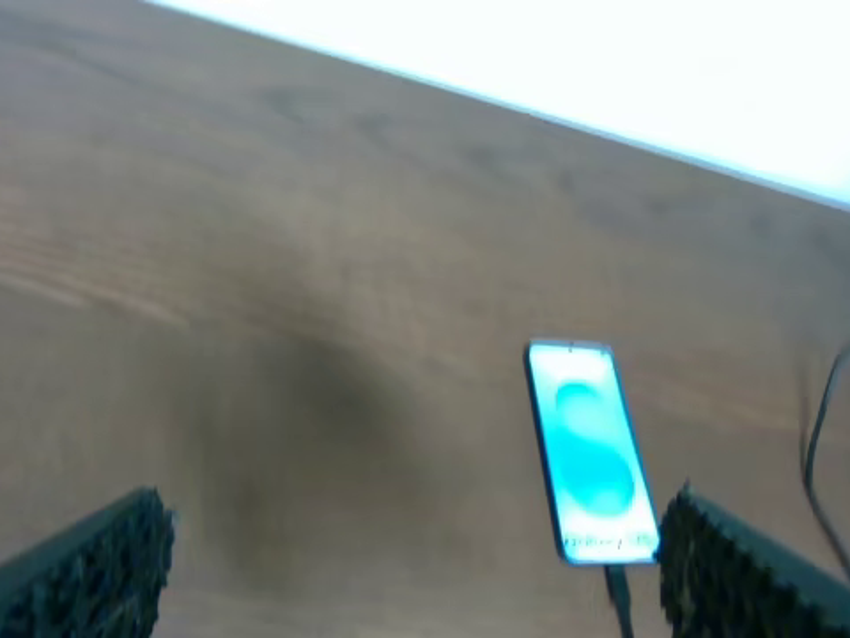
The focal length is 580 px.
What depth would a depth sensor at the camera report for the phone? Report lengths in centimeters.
37.7 centimetres.
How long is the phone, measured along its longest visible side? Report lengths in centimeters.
16.5 centimetres.
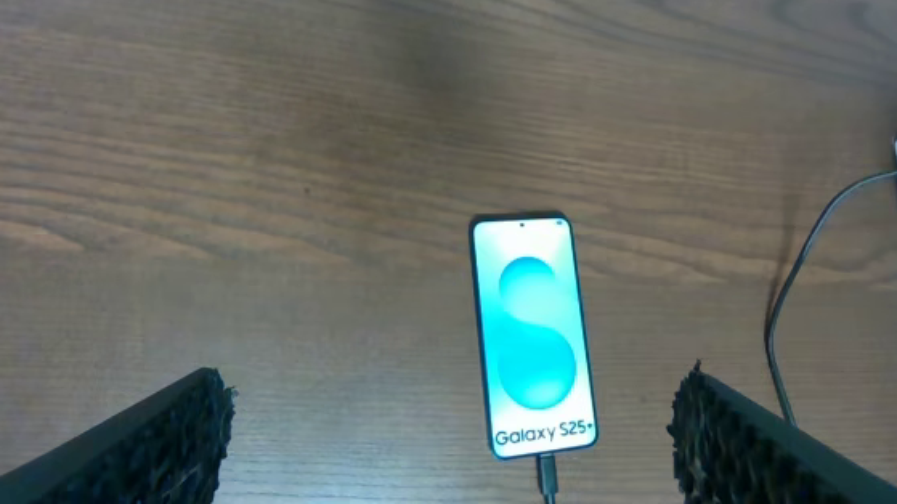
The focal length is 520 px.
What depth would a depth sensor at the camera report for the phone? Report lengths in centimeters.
35.3 centimetres.
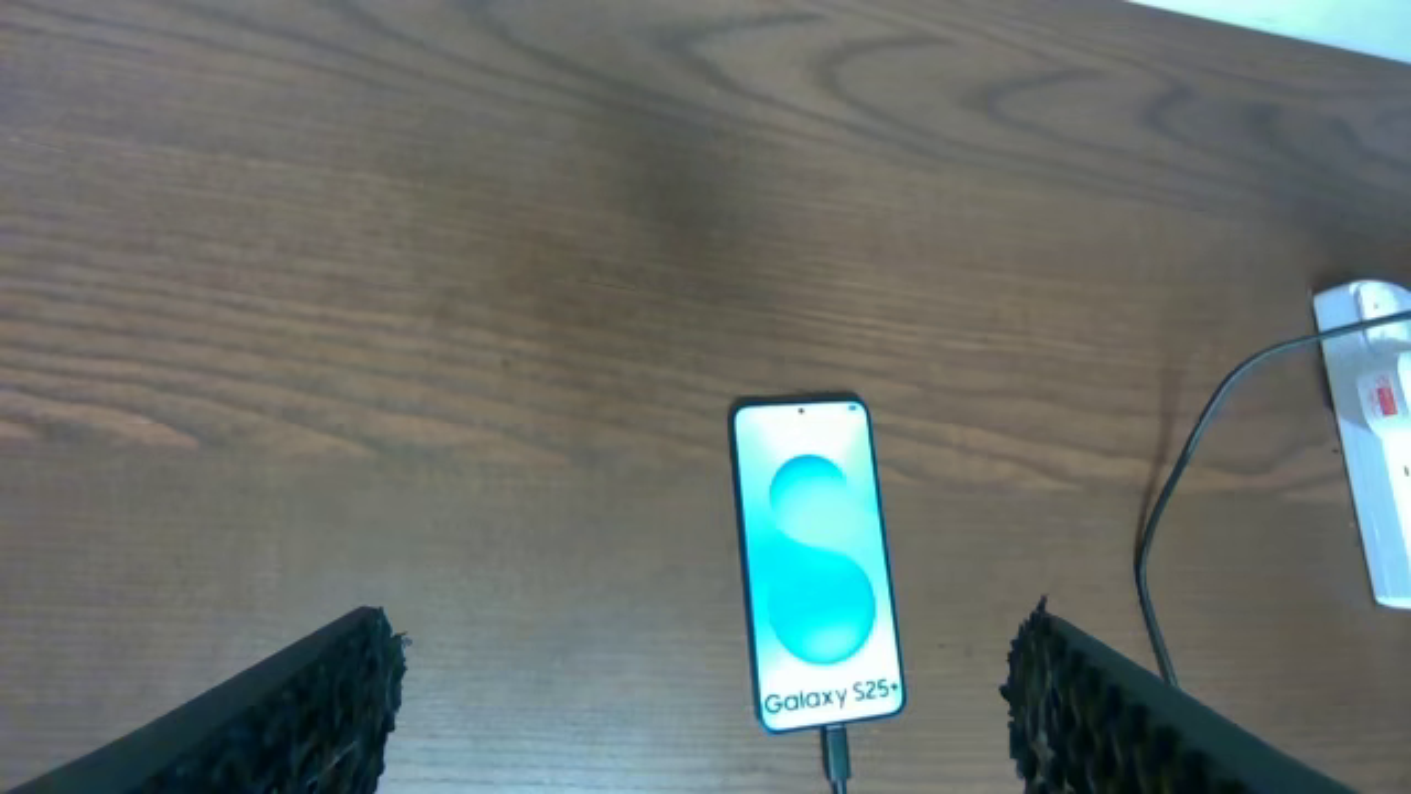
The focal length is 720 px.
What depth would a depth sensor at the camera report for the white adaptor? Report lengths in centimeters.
44.9 centimetres.
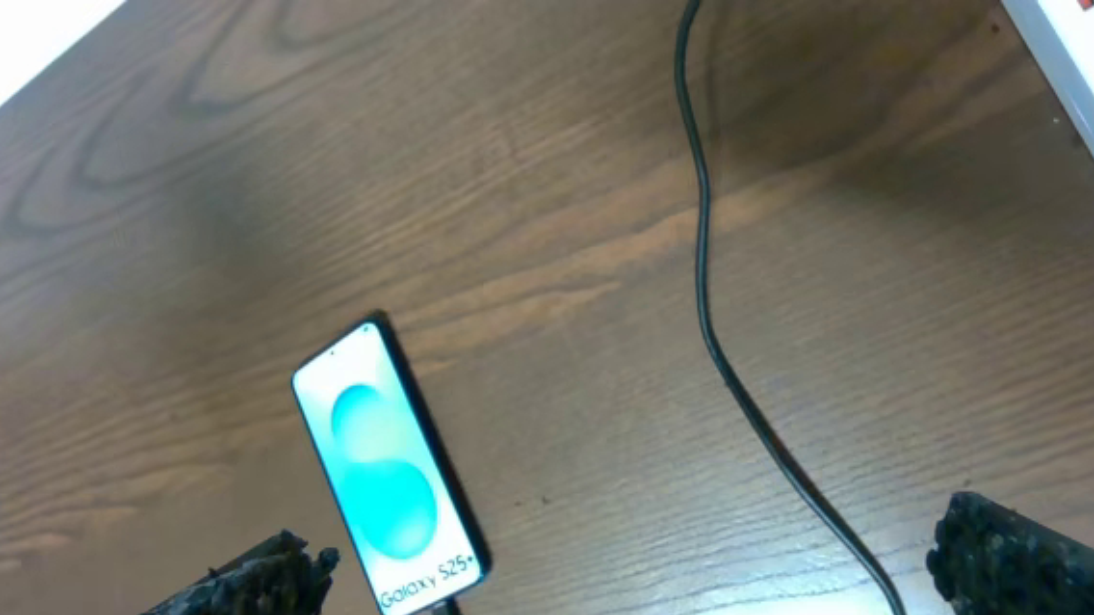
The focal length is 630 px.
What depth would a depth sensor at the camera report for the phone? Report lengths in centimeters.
33.9 centimetres.
